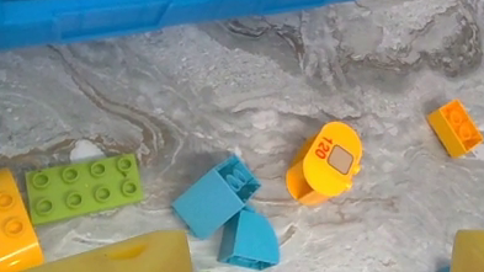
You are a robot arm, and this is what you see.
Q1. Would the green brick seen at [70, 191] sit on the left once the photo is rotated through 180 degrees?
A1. No.

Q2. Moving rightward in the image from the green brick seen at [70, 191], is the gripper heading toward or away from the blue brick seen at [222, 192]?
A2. Toward.

